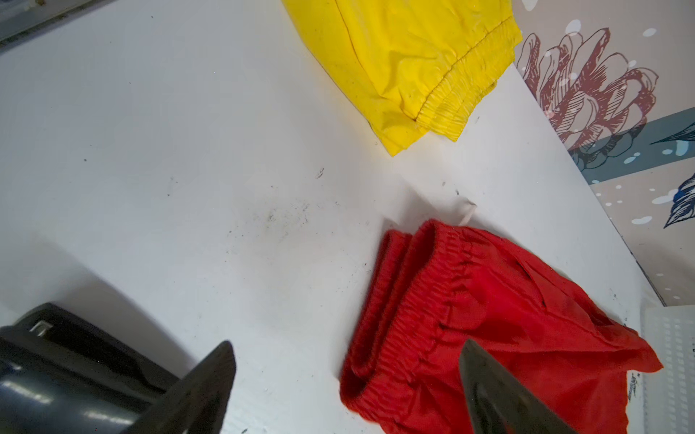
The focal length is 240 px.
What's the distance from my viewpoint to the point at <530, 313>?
Approximately 26.1 centimeters.
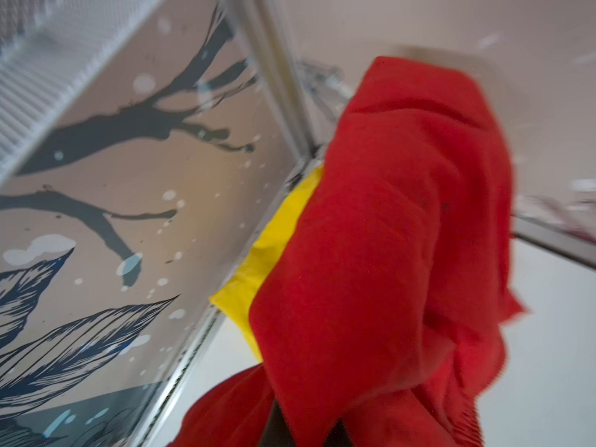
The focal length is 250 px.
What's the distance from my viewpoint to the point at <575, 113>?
Approximately 20.8 centimeters.
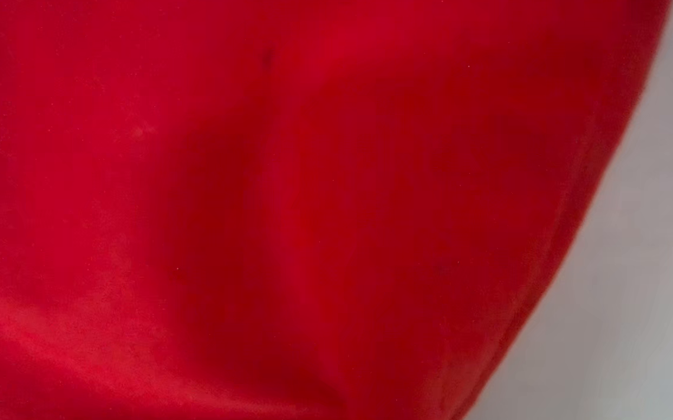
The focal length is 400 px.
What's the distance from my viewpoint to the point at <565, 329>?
Approximately 7.6 centimeters.
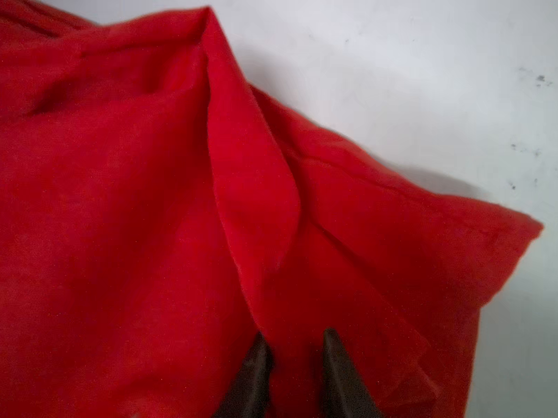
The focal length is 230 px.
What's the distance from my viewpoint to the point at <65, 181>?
Approximately 9.8 centimeters.
